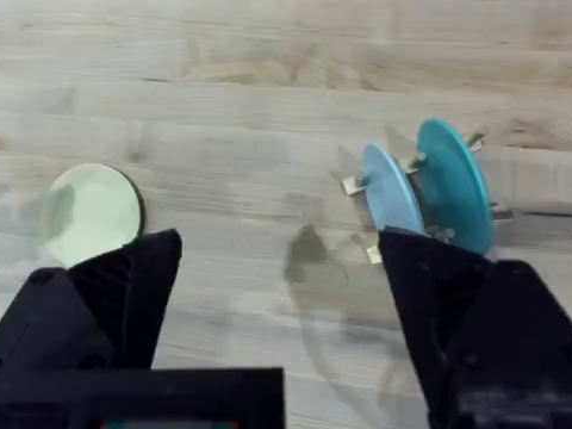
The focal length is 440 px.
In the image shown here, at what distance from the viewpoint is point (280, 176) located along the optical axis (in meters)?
0.434

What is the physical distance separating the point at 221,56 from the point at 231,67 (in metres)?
0.017

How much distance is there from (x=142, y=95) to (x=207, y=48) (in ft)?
0.284

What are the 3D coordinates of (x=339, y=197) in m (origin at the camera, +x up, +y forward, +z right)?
(0.017, 0.424, 0.051)

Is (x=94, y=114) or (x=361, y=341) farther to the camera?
(x=94, y=114)

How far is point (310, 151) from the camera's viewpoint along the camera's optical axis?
1.412ft

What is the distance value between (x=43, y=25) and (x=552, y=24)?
1.728 ft

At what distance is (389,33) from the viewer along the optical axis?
1.387 feet

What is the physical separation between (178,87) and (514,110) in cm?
32.9

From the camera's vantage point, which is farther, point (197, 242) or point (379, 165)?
point (197, 242)

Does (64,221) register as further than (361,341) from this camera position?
Yes

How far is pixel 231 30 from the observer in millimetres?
449

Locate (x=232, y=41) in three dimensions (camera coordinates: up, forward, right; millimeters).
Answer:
(180, 448, -55)

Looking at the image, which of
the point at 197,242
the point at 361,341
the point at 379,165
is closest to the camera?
the point at 379,165

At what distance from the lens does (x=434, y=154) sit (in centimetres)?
35.5

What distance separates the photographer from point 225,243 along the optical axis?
440mm

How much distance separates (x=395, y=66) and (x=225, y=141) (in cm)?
18.2

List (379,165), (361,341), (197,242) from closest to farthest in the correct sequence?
(379,165), (361,341), (197,242)

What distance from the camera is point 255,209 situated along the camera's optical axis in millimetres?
437

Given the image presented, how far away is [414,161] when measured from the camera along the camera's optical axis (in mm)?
384

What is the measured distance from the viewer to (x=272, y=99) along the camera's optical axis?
43.9 cm

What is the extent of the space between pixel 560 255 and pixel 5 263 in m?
0.563

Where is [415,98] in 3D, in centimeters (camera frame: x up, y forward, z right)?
(11.1, 41.6, 12.3)
